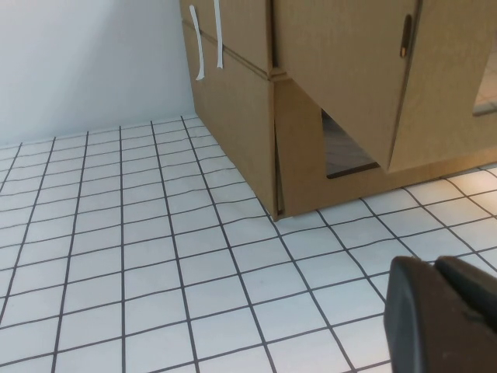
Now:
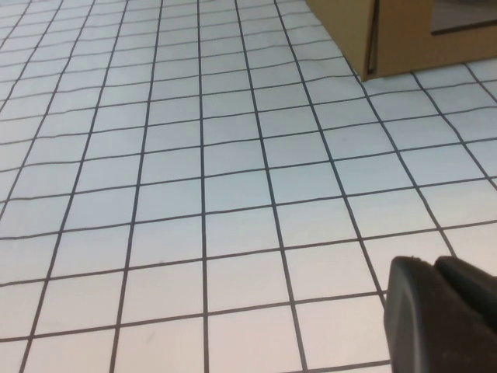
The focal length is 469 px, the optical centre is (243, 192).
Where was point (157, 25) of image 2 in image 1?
[80, 175]
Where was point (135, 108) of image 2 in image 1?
[55, 264]
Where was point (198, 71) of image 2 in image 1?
[120, 220]
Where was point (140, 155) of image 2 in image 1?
[58, 317]
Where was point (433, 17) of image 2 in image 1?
[327, 164]
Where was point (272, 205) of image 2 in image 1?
[194, 361]
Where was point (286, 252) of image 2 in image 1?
out of view
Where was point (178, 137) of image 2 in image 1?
[99, 293]
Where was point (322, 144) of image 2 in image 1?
[241, 288]
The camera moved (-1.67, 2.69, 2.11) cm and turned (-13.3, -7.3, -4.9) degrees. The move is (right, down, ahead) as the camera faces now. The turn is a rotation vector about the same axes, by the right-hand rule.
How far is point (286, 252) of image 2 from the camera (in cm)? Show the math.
Match in image 1: out of view, so can't triangulate
Depth by eye ≈ 28.5 cm
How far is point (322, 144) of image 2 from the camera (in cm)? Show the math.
Match in image 1: (241, 288)
Lens distortion: small
With the camera's turn undone = (241, 288) rotated by (13.3, 7.3, 4.9) degrees = (297, 180)
Parallax in y = 180 - 144 = 36 px
Pixels from centre = 180 - 192 = -12 px
Depth = (focal length · move down - pixels from centre · move ahead) / parallax = (469 · 2.69 - (-12) · 2.11) / 36 = (1261.61 - (-25.32)) / 36 = 1286.93 / 36 = 35.7 cm
